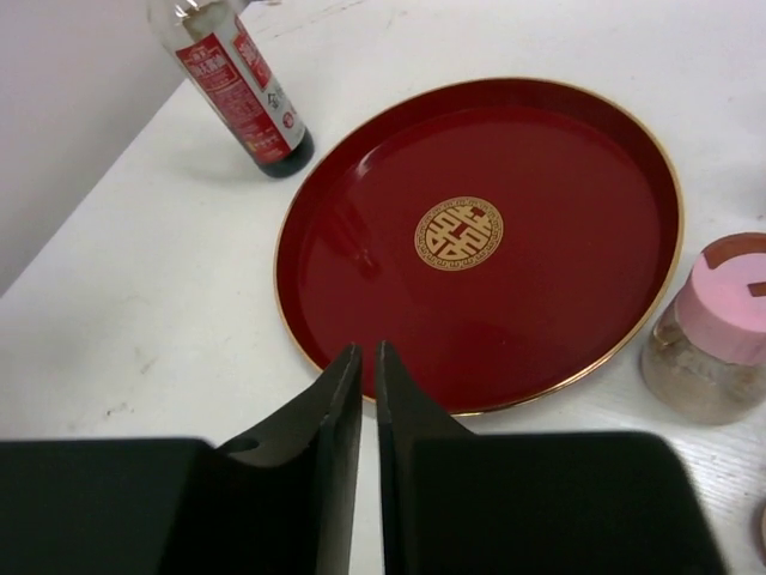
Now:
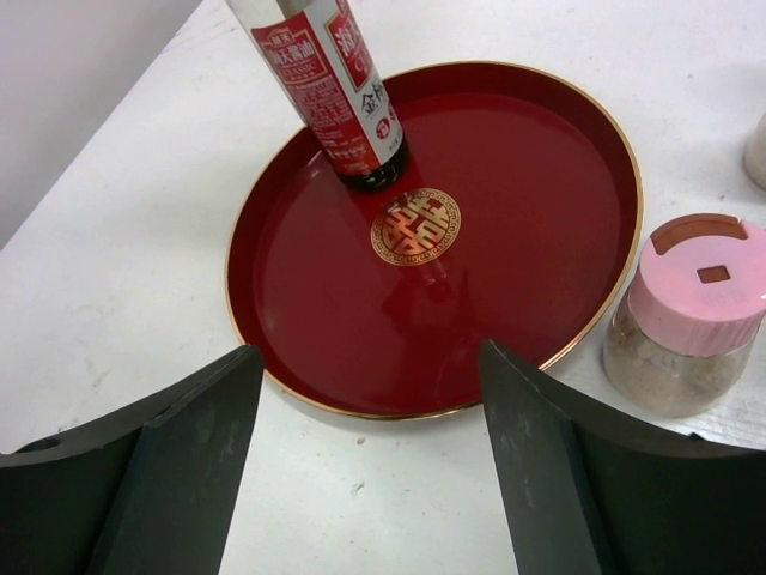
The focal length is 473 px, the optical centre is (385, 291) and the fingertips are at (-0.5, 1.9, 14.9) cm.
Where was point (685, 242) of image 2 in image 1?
[736, 258]
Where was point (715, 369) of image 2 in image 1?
[753, 380]
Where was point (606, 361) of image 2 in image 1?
[644, 367]
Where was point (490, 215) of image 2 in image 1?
[531, 225]
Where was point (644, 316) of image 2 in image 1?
[692, 325]
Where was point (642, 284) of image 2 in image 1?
[692, 295]
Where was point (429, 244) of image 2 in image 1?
[471, 251]
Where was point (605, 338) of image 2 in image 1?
[644, 346]
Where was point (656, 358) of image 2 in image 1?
[693, 367]
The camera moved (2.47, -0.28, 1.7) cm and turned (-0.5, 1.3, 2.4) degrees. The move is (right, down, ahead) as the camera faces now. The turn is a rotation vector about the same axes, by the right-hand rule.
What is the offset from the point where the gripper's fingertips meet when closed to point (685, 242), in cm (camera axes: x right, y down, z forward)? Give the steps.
In image 1: (736, 258)
Lens distortion: small
Without the rotation = (736, 258) rotated by (0.5, -1.3, -2.4) degrees = (718, 240)
Disparity in x = 718 − 685 = 33 px
Pixels from centre = 718 − 385 = 333 px
Depth = (focal length × move right − pixels from centre × move ahead) ÷ disparity = (473 × 2.47 − 333 × 1.7) ÷ 33 = (1168.31 − 566.1) ÷ 33 = 602.21 ÷ 33 = 18.2 cm
Right of the camera ≈ 11.7 cm
Down from the camera ≈ -1.9 cm
Offset = (right, down, depth) − fingertips = (11.7, -1.9, 18.2) − (-0.5, 1.9, 14.9) = (12.2, -3.8, 3.3) cm
If I closed now, would that point be between the fingertips? no
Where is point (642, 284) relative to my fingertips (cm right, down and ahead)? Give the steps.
In image 1: (692, 295)
Lens distortion: small, but the point shifts too little to triangulate reliably
Depth ≈ 17.8 cm
Right of the camera = (x − centre x) × depth ÷ focal length = (642 − 385) × 17.8 ÷ 473 = 9.7 cm
Down from the camera = (y − centre y) × depth ÷ focal length = (284 − 291) × 17.8 ÷ 473 = -0.3 cm
Offset = (right, down, depth) − fingertips = (9.7, -0.3, 17.8) − (-0.5, 1.9, 14.9) = (10.2, -2.2, 2.9) cm
If I closed now, would that point be between the fingertips? no
